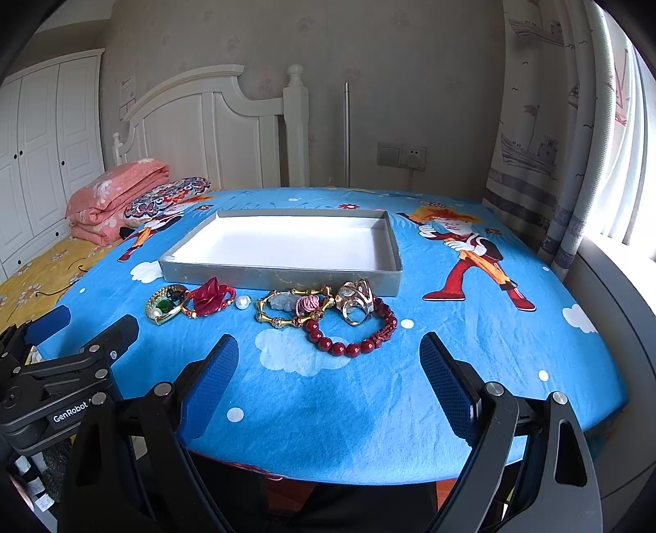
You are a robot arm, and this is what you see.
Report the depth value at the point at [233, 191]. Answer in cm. 58.9 centimeters
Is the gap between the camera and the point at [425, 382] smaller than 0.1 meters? no
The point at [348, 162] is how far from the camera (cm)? 80.8 centimeters
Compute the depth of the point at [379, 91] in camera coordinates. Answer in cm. 70.7 centimeters
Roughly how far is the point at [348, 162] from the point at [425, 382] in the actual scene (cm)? 78.3 centimeters
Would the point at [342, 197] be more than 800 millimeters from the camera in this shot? no
